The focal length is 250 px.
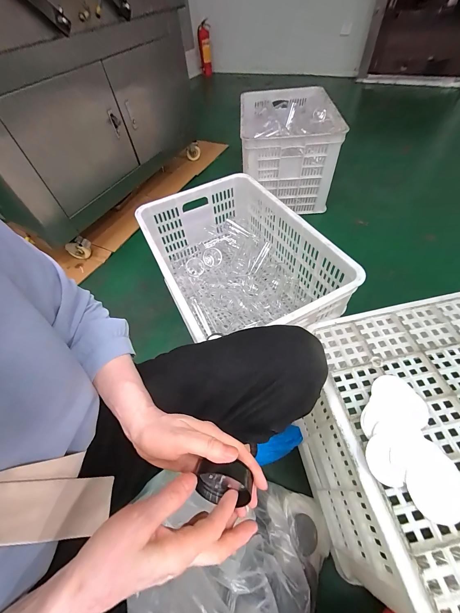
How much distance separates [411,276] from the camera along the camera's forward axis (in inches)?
62.93

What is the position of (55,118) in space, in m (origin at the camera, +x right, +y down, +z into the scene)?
(-0.669, -0.717, 0.942)

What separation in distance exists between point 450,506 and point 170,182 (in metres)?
1.64

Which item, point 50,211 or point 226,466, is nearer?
point 226,466

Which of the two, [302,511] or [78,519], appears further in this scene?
[302,511]

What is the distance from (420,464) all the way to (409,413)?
64mm

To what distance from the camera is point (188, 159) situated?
153.8 cm

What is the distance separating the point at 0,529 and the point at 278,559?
1.455 ft

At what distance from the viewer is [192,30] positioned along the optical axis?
1.97m

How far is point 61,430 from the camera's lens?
27.9 cm

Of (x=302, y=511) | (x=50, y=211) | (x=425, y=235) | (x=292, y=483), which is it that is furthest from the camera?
(x=425, y=235)

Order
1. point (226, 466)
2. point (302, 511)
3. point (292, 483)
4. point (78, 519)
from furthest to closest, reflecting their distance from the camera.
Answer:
point (292, 483)
point (302, 511)
point (78, 519)
point (226, 466)

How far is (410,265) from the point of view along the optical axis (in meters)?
1.57

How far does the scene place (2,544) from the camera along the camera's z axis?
0.21 meters

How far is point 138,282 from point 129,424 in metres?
0.83

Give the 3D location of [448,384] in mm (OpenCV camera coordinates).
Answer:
(340, 122, 383)

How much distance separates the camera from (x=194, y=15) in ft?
6.10

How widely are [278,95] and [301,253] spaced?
3.053 ft

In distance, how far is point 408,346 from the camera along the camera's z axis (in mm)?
424

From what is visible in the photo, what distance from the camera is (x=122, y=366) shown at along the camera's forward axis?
13.46 inches

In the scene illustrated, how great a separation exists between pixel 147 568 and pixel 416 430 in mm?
360

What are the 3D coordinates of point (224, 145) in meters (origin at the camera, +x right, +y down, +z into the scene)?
(-0.039, -1.058, 1.625)

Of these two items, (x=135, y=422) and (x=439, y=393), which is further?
(x=439, y=393)
